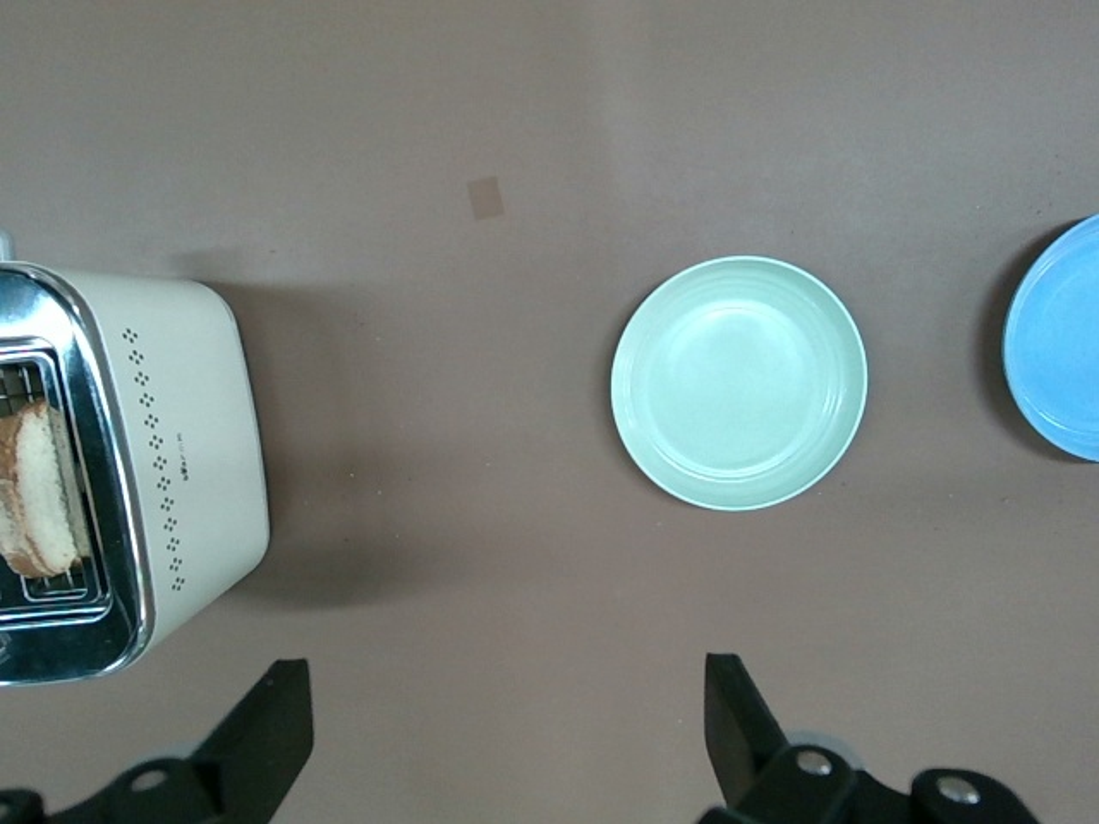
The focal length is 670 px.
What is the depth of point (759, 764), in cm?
11.2
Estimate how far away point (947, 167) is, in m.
0.513
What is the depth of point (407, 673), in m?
0.587
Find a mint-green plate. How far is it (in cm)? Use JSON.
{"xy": [739, 376], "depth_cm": 53.3}
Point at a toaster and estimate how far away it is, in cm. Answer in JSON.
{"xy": [134, 359], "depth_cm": 39.8}
